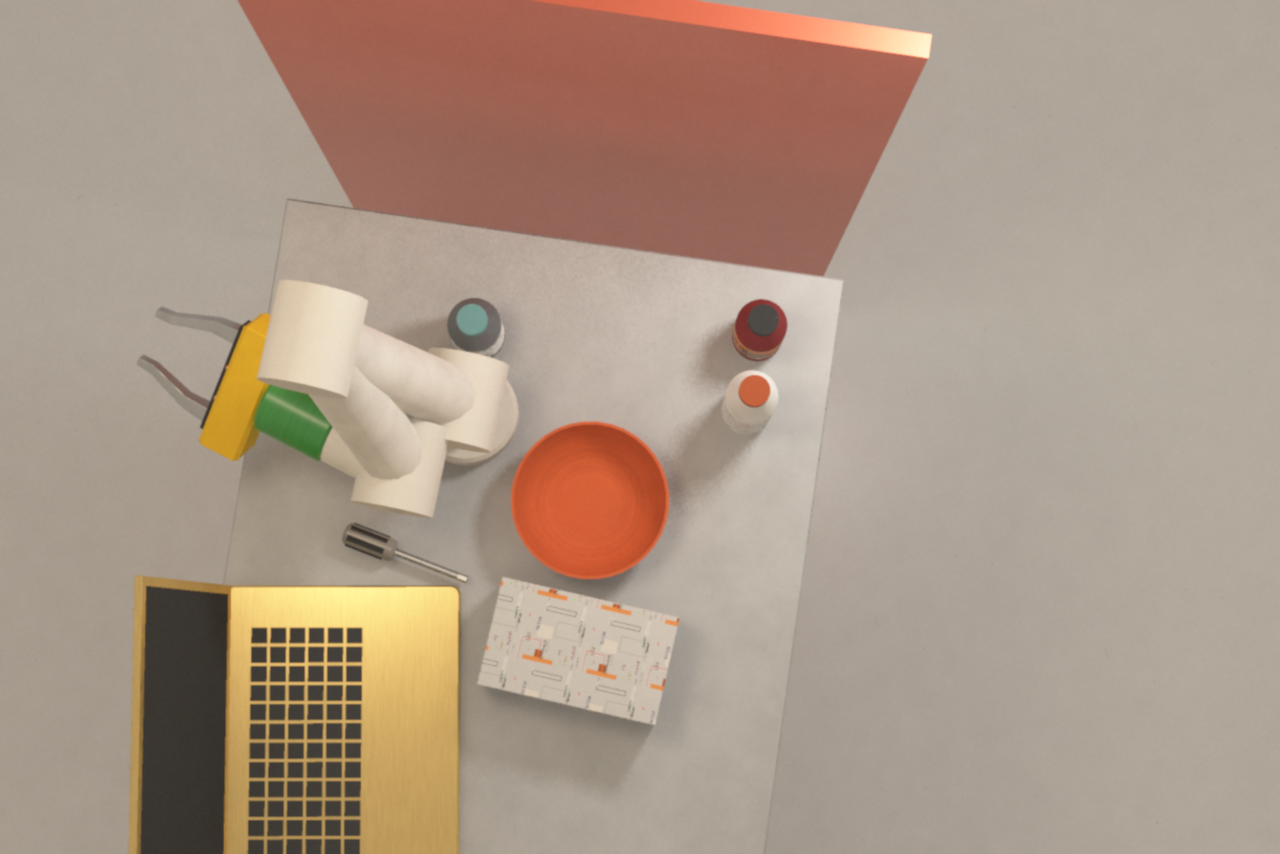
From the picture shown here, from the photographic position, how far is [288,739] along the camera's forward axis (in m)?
2.349

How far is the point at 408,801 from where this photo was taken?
7.691 ft

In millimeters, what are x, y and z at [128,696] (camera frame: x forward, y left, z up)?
(3281, 711, -375)

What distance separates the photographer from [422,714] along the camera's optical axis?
2.354 meters

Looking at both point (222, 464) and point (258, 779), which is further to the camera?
point (222, 464)

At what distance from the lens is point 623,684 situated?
2.305 m

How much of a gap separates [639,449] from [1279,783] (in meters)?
1.361

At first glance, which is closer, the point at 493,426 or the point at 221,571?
the point at 493,426

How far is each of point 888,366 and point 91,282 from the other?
1135 millimetres

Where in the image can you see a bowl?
(590, 500)

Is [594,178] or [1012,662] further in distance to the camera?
[1012,662]

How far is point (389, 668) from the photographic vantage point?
2.359 m

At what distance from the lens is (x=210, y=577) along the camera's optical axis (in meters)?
3.300

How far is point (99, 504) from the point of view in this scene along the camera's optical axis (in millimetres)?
3310

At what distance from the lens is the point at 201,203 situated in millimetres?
3359

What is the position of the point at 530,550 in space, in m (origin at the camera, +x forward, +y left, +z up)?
(2.337, 0.108, -0.122)

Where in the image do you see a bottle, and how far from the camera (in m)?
(476, 327), 2.299 m

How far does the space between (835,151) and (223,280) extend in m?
1.297

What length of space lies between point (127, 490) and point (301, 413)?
3.833 ft
